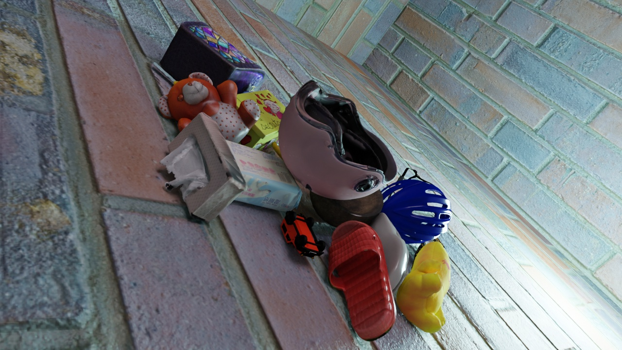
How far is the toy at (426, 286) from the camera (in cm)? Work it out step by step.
Opposite edges: (435, 240), (425, 332)
Physical span ≈ 18.2 cm
Span in the image = √((435 − 425)² + (332 − 240)²) = 93 px
Focal length ≈ 450 px
Depth = focal length × physical span ÷ span in the image = 450 × 18.2 ÷ 93 = 88.1 cm
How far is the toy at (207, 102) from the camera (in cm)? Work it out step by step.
Opposite edges: (160, 97), (259, 118)
Physical span ≈ 20.0 cm
Span in the image = √((259 − 160)² + (118 − 97)²) = 101 px
Depth = focal length × physical span ÷ span in the image = 450 × 20.0 ÷ 101 = 89.1 cm
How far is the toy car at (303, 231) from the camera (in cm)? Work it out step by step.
Opposite edges: (289, 211), (312, 258)
Physical span ≈ 9.2 cm
Span in the image = √((312 − 289)² + (258 − 211)²) = 52 px
Depth = focal length × physical span ÷ span in the image = 450 × 9.2 ÷ 52 = 79.6 cm
